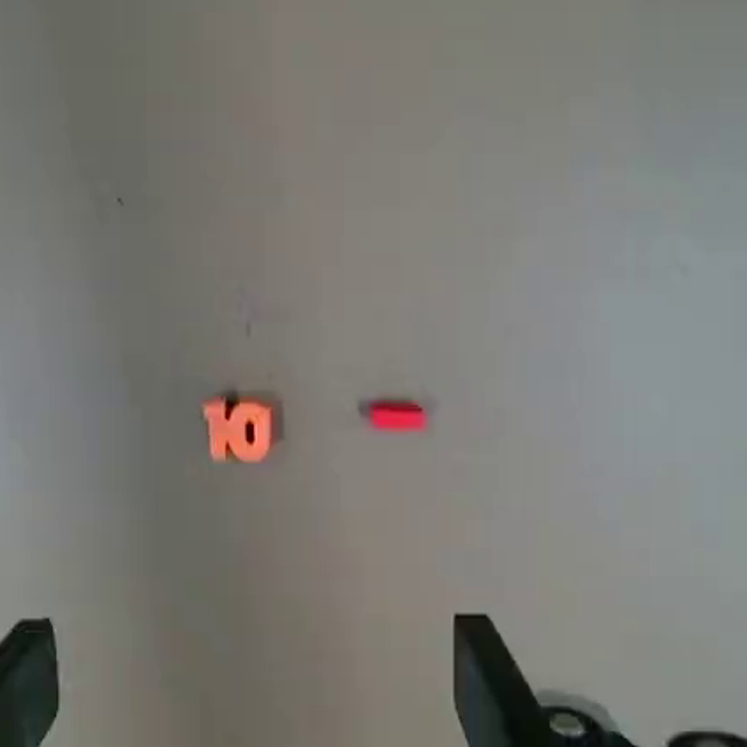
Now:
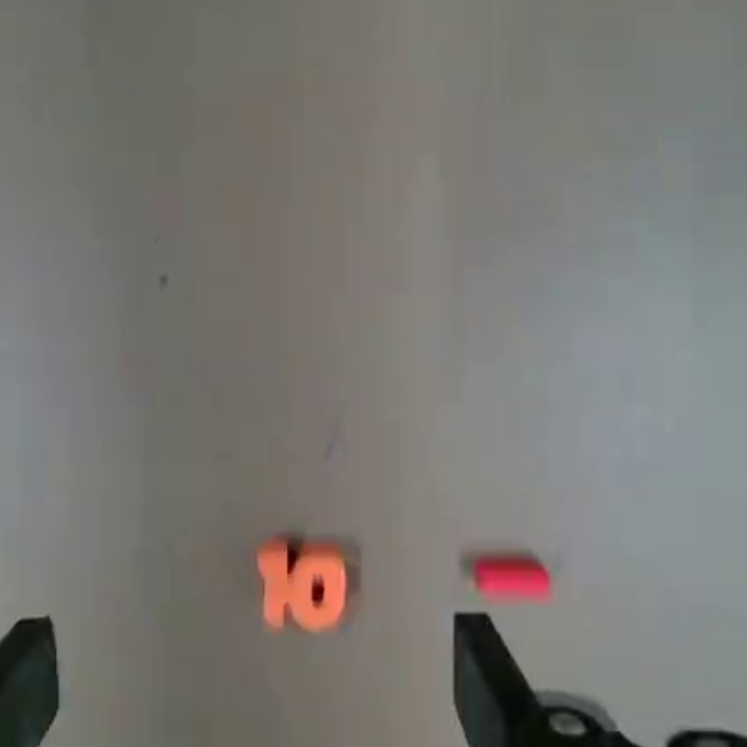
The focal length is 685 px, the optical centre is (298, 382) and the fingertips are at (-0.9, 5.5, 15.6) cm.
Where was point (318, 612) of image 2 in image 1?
[251, 447]
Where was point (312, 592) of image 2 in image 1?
[246, 432]
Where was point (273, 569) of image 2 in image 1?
[215, 416]
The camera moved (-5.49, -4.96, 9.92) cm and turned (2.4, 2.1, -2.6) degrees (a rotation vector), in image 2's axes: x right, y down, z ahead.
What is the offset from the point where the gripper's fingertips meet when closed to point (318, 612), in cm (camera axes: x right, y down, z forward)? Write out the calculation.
In image 1: (251, 447)
Lens distortion: small
With the camera's turn undone = (251, 447) rotated by (-2.4, -2.1, 2.6) degrees = (222, 474)
Shift in y = 474 - 612 = -138 px
Pixels from centre = 474 - 382 = 92 px
Depth = (focal length × move down - pixels from centre × move ahead) / shift = (685 × (-4.96) - 92 × 9.92) / (-138) = (-3397.6 - 912.64) / (-138) = -4310.24 / (-138) = 31.2 cm
Right of the camera = (x - centre x) × depth / focal length = (318 - 298) × 31.2 / 685 = 0.9 cm
Down from the camera = (y - centre y) × depth / focal length = (612 - 382) × 31.2 / 685 = 10.5 cm
Offset = (right, down, depth) - fingertips = (0.9, 10.5, 31.2) - (-0.9, 5.5, 15.6) = (1.8, 5.0, 15.6) cm
Would closing now pinch that exact spot? no
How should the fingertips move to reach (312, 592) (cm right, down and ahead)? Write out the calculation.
In image 1: (246, 432)
Lens distortion: small
With the camera's turn undone = (246, 432) rotated by (-2.4, -2.1, 2.6) degrees = (218, 458)
Shift in y = 458 - 592 = -134 px
Pixels from centre = 458 - 382 = 76 px
Depth = (focal length × move down - pixels from centre × move ahead) / shift = (685 × (-4.96) - 76 × 9.92) / (-134) = (-3397.6 - 753.92) / (-134) = -4151.52 / (-134) = 31.0 cm
Right of the camera = (x - centre x) × depth / focal length = (312 - 298) × 31.0 / 685 = 0.6 cm
Down from the camera = (y - centre y) × depth / focal length = (592 - 382) × 31.0 / 685 = 9.5 cm
Offset = (right, down, depth) - fingertips = (0.6, 9.5, 31.0) - (-0.9, 5.5, 15.6) = (1.5, 4.0, 15.4) cm
Would closing now pinch that exact spot? no
